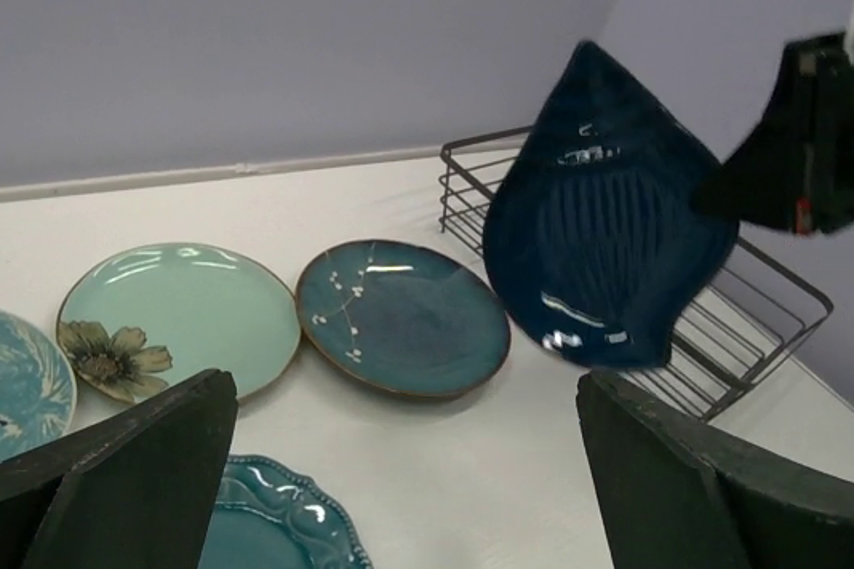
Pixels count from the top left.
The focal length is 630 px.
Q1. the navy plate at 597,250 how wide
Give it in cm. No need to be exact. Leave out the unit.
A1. 15

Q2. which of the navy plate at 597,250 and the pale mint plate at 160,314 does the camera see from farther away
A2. pale mint plate

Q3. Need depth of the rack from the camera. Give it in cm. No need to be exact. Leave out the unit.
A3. 80

